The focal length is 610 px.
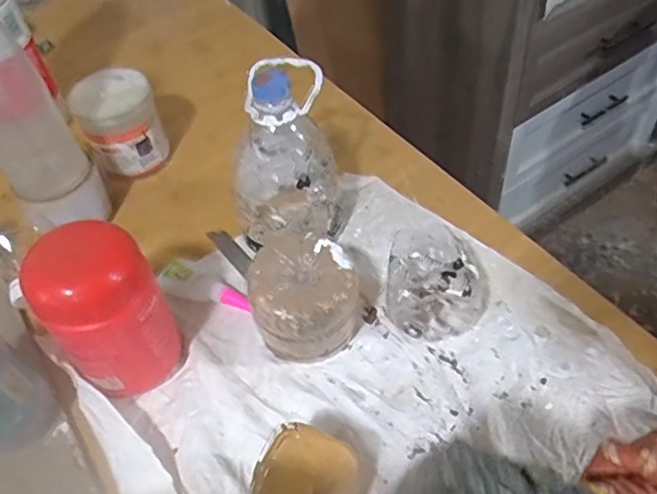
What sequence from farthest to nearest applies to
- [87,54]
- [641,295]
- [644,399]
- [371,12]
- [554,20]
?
[641,295] > [371,12] > [554,20] > [87,54] > [644,399]

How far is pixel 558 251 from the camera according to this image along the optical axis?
1640mm

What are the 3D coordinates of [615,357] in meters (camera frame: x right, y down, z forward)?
(0.230, 0.088, 0.485)

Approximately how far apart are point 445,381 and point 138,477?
0.24 metres

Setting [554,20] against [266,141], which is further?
[554,20]

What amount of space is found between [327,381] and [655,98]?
1378 millimetres

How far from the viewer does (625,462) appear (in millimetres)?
290

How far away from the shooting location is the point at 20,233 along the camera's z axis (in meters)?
0.60

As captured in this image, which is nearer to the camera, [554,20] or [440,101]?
[554,20]

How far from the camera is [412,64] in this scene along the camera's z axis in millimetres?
1376

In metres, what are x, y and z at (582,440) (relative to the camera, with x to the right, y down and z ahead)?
(0.188, 0.143, 0.448)

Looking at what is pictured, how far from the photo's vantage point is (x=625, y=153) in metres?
1.58

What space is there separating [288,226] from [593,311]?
0.897 ft

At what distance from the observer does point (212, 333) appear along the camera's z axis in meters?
0.53

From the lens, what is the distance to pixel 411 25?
1303 mm

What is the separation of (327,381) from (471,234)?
20.0cm

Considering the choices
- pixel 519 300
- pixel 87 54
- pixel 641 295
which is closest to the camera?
pixel 519 300

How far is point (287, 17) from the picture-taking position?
1.30 metres

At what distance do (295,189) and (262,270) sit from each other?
0.09 metres

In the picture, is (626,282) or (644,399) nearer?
(644,399)

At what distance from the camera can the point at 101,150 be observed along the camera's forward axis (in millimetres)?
640

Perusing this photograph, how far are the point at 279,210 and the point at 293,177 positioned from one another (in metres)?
0.03

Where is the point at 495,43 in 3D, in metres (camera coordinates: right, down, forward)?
(0.310, -0.377, 1.125)
